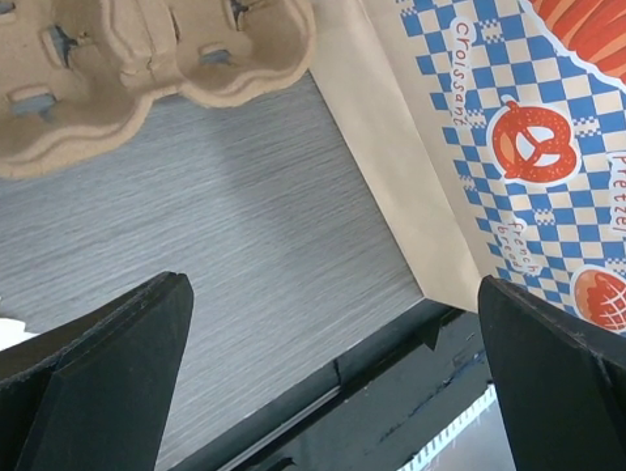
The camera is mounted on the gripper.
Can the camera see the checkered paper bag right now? Yep
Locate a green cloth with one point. Not found
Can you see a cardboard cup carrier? Yep
